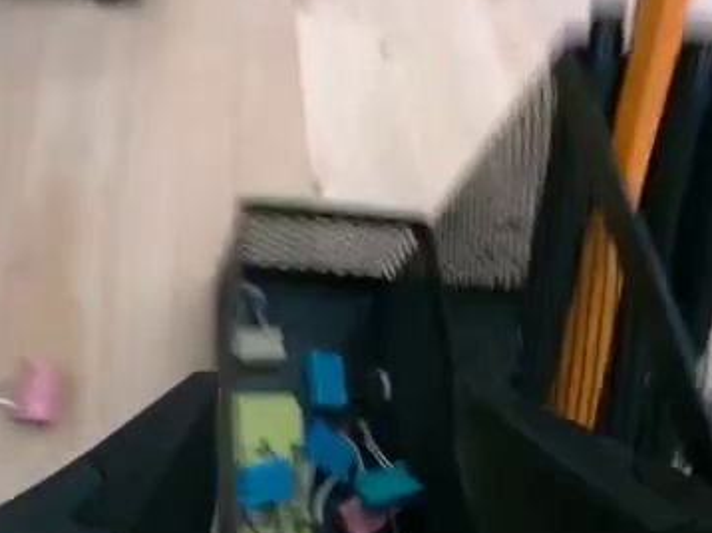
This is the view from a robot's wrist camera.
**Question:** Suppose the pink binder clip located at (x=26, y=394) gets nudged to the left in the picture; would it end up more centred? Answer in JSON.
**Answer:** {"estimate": "no"}

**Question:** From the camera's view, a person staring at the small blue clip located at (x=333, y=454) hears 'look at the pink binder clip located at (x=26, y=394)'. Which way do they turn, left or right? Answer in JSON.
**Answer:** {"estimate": "left"}

